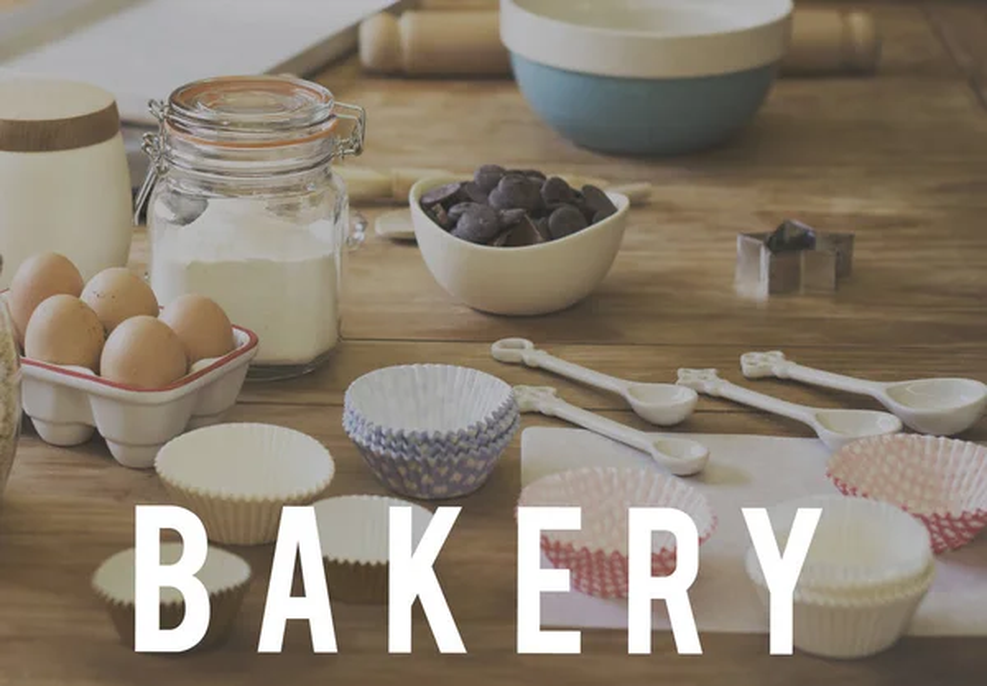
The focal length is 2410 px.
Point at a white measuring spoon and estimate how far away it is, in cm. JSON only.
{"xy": [895, 397], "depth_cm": 126.2}
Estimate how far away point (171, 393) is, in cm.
116.6
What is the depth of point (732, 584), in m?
1.095
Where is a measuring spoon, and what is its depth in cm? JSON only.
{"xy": [813, 417], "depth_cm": 123.5}
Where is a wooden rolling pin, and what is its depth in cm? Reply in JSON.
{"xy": [489, 53], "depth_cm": 194.2}
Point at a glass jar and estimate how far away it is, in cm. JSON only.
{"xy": [255, 211], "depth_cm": 127.4}
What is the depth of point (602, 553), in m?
1.064
